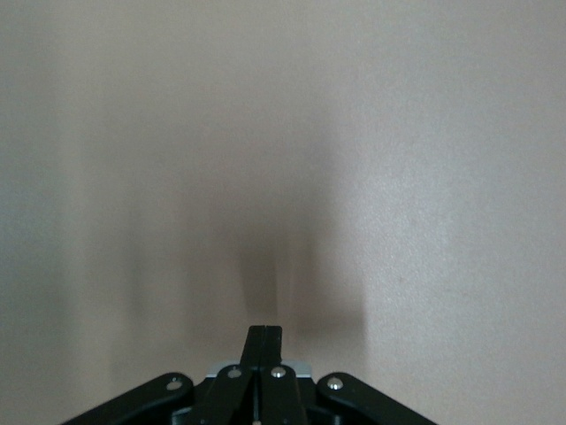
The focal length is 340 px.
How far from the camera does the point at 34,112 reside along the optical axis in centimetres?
16.9

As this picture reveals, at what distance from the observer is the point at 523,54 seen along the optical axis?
0.495 ft

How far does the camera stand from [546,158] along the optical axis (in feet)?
0.496

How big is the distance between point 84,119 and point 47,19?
2.07 inches

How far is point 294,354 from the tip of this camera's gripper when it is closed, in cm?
1.5

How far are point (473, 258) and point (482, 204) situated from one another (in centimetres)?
2.4

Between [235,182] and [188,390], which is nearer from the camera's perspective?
[188,390]

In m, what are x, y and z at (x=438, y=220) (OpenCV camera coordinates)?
(0.069, 0.002, 0.155)

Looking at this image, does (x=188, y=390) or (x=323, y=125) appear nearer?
(x=188, y=390)

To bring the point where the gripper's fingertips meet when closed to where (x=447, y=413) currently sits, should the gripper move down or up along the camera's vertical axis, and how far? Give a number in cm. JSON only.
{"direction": "down", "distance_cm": 2.9}

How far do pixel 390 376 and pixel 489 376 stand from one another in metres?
0.044

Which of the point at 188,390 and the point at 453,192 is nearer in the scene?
the point at 188,390

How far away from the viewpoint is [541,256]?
15.2 cm

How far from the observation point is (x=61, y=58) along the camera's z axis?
168mm

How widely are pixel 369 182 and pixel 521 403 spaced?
4.77 inches

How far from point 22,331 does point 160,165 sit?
4.37 inches

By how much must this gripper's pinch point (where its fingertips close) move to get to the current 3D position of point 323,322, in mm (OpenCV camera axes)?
(28, -12, -4)

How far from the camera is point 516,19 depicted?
0.151 metres

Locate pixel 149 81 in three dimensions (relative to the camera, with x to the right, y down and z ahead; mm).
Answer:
(-66, -65, 165)

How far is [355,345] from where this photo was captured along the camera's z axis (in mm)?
159

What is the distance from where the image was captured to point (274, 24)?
15.9 cm

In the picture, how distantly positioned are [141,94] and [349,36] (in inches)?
4.04

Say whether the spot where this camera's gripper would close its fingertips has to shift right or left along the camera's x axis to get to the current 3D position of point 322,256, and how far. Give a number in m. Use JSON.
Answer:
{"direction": "right", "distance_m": 0.027}

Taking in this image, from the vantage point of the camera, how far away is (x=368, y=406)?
0.320ft

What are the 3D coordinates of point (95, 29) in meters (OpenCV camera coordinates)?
(-0.093, -0.091, 0.166)
